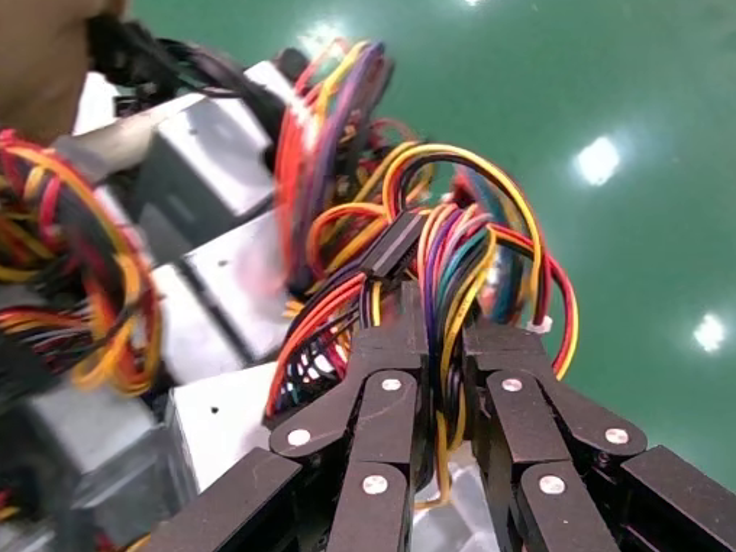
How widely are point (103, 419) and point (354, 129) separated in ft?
0.579

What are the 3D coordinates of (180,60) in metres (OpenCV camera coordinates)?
(-0.097, -0.112, 0.336)

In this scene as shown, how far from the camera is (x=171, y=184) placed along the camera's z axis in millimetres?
351

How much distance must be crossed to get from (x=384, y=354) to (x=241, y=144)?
24.4 cm

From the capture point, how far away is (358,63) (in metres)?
0.320

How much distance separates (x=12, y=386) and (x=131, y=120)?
193 mm

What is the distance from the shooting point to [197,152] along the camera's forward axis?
0.333 metres

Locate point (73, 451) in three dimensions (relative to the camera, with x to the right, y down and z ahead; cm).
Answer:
(-12.2, 7.3, 26.5)

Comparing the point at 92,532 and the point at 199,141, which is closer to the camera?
the point at 92,532

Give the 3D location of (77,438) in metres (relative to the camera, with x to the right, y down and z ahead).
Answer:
(-0.121, 0.068, 0.267)

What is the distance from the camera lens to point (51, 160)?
225mm

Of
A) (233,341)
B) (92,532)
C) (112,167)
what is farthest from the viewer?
(112,167)

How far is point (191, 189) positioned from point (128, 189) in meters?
0.059

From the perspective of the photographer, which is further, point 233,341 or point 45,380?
point 233,341

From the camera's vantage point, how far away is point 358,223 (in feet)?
0.988

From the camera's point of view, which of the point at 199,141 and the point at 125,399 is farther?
the point at 199,141

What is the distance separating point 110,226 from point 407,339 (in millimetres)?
145

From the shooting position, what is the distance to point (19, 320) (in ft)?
0.779

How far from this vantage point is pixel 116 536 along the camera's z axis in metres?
0.252

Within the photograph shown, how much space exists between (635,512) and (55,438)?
244 mm

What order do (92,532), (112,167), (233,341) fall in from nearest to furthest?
(92,532)
(233,341)
(112,167)

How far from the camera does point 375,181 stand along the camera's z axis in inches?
12.21

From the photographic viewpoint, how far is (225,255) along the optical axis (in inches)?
12.85
